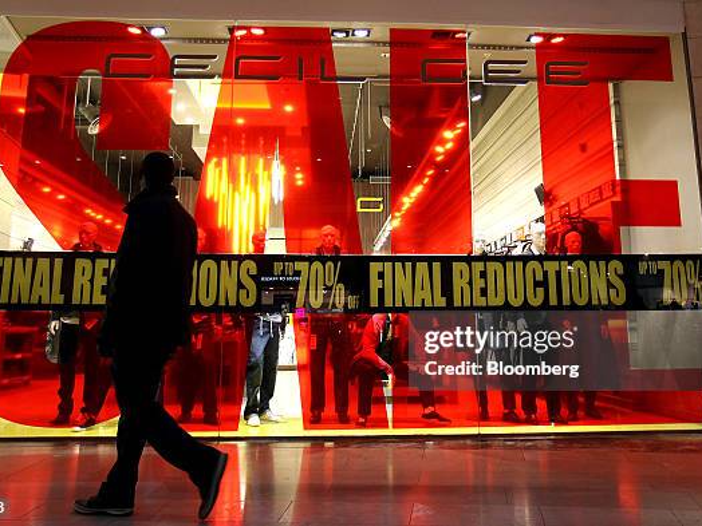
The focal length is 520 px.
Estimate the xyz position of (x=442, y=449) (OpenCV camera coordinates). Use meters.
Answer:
(0.56, 1.14, 3.19)

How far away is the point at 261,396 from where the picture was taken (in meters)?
3.70

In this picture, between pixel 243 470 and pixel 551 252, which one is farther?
pixel 551 252

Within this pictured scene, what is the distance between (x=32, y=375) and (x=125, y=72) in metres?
2.29

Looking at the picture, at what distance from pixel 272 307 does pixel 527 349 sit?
1814 mm

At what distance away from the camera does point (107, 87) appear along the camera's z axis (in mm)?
3823

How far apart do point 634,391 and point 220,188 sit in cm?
335

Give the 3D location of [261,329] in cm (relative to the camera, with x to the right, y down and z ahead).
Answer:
(-63, 47, 363)

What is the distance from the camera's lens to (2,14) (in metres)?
3.65

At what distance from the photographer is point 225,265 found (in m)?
3.55

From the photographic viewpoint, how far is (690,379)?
12.3 ft

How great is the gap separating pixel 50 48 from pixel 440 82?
296 cm

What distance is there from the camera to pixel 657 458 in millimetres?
2940

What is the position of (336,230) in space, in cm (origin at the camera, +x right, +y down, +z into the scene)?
(-10, -24, 380)

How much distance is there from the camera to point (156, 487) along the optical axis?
7.50 feet

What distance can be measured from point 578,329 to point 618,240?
733 millimetres

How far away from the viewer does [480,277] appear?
363cm

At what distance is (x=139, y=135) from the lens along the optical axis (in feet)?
12.7

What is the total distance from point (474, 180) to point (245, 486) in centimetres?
272

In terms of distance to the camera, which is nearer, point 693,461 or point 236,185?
point 693,461

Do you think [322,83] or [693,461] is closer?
[693,461]
